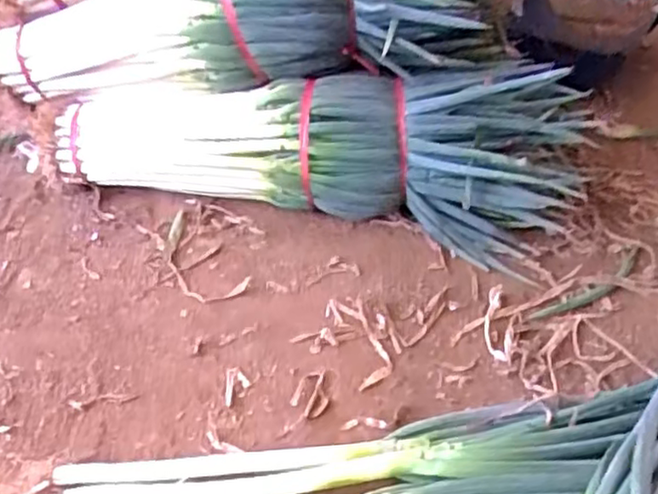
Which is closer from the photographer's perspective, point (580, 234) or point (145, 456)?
point (145, 456)

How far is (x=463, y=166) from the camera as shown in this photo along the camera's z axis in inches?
43.44

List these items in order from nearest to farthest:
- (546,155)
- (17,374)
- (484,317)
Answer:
1. (17,374)
2. (484,317)
3. (546,155)

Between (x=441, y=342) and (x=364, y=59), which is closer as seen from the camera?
(x=441, y=342)

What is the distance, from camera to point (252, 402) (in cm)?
89.0

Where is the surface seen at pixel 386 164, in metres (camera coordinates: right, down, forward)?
(0.095, -0.137, 1.132)

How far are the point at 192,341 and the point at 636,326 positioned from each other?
672 millimetres

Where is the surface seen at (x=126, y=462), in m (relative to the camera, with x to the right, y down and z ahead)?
(-0.240, 0.254, 0.800)

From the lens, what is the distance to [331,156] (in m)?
1.12

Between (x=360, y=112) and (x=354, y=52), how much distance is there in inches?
4.06

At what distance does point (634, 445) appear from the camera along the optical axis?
0.74 meters

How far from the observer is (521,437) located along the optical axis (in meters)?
0.79

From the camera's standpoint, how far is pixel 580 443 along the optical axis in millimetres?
788

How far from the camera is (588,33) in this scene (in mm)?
2151

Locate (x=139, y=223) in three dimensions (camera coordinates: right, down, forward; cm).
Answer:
(-32.7, -4.0, 116.6)

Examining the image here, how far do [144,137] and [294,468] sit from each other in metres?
0.65

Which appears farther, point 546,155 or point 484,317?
point 546,155

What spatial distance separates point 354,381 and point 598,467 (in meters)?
0.32

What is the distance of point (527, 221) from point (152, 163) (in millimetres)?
655

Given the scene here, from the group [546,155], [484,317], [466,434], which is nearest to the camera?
[466,434]

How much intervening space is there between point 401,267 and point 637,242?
0.44 meters

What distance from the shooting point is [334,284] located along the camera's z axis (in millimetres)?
1072

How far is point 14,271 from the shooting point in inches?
42.30
